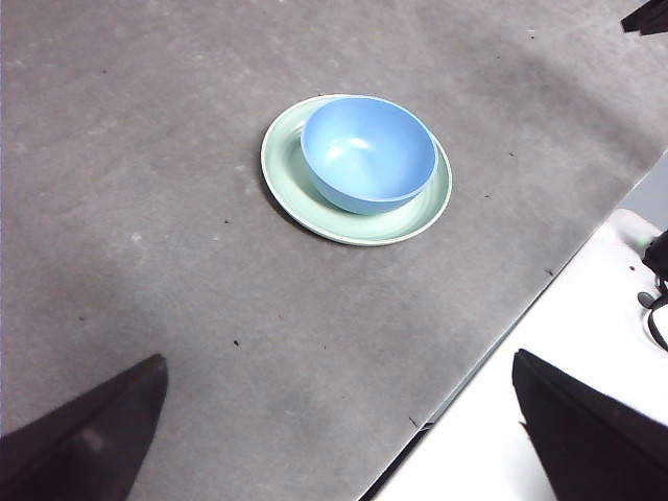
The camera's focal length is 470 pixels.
Please say if the plate @ (x=418, y=219) is on the left or right of the tool. Reply in plain English.
Answer:
The plate @ (x=418, y=219) is positioned to the gripper's right.
Do I correct left or right to get aligned with the empty bowl @ (x=367, y=153)? Reply in plain English.
Answer:
Horizontally, the empty bowl @ (x=367, y=153) is offset from the gripper to the right.
Along the approach axis only, how far from the fingertips to the plate @ (x=418, y=219)? Reply in plain English.
Answer:
Measured along the approach axis, the fingertips are short of the plate @ (x=418, y=219) by 36.9 cm.
how far forward along the tool axis is the empty bowl @ (x=367, y=153) relative to the finger tips
Reply in plain English.
Answer:
The fingertips would draw level with the empty bowl @ (x=367, y=153) after a forward move of 41.5 cm.
